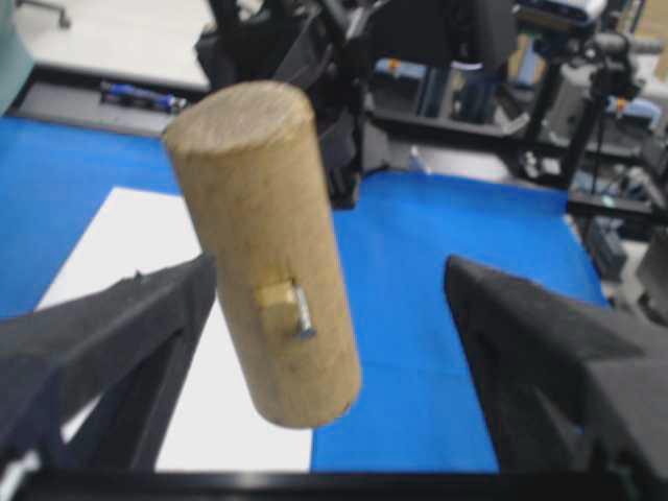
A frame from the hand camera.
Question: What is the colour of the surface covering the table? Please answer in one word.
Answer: Blue

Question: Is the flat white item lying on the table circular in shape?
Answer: No, the white item has straight edges and is not circular.

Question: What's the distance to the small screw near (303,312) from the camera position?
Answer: around 7.7 in

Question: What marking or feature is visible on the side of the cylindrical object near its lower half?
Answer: A notch with a metal pin

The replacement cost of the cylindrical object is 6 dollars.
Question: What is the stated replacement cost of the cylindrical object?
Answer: The stated replacement cost is 6 dollars.

